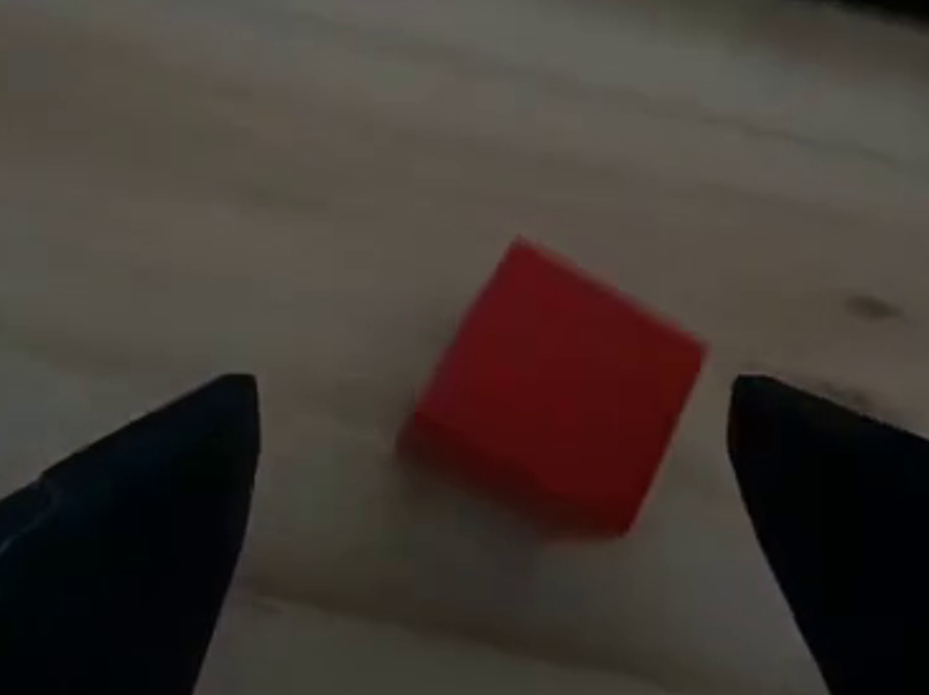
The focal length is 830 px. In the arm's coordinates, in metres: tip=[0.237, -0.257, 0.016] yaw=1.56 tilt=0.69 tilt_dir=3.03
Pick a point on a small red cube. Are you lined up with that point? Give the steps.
Small red cube: at (556, 393)
Where the gripper would land if lowered straight down: (502, 403)
Offset right in the picture ≈ 0.007 m
Offset up in the picture ≈ 0.002 m
Picture right, in the arm's axes = (cos(yaw), sin(yaw)) = (cos(1.56), sin(1.56)) = (0.011, 1.000)
Picture up, in the arm's axes = (-sin(yaw), cos(yaw)) = (-1.000, 0.011)
Move = offset right * picture right + offset up * picture up = 0.007 * (0.011, 1.000) + 0.002 * (-1.000, 0.011) = (-0.002, 0.007) m
Goal = tip + move = (0.237, -0.257) + (-0.002, 0.007) = (0.235, -0.250) m
Length of the move = sqrt((-0.002)^2 + 0.007^2) = 0.007 m
Lined up (within 0.02 m)? 0.007 < 0.02, so yes
